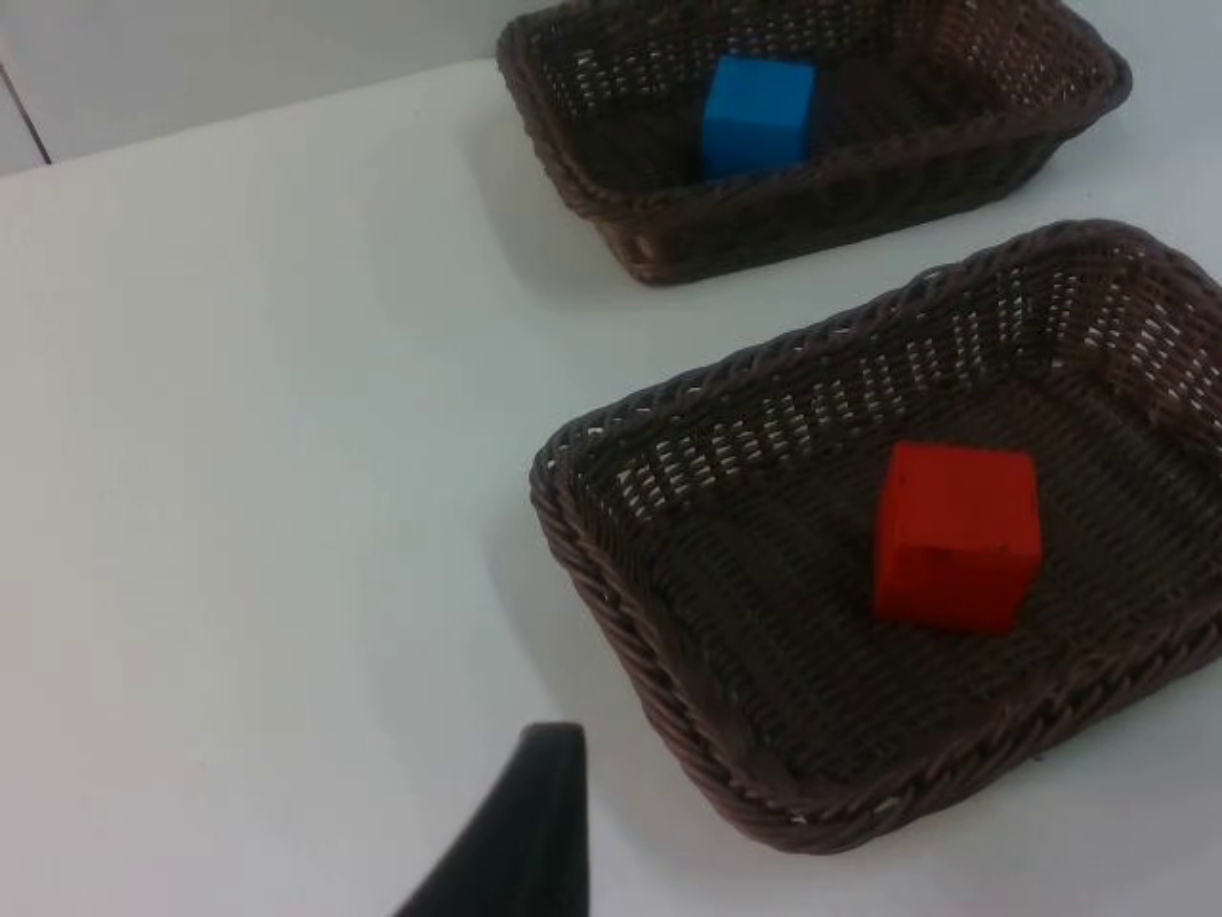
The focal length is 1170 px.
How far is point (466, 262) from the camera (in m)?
0.625
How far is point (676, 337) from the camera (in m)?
0.578
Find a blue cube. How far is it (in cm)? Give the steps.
Pixel: (757, 109)
Edges: (703, 115), (807, 126)
Apparent size = sqrt((807 - 703)**2 + (126 - 115)**2) = 105 px
Actual size ~ 5.1 cm
Depth = focal length * actual size / apparent size = 1170 * 5.1 / 105 = 56.8 cm
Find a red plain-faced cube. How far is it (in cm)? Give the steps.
Pixel: (957, 539)
Edges: (950, 627), (968, 450)
Apparent size = sqrt((968 - 950)**2 + (627 - 450)**2) = 178 px
Actual size ~ 6.7 cm
Depth = focal length * actual size / apparent size = 1170 * 6.7 / 178 = 44.0 cm
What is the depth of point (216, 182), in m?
0.686
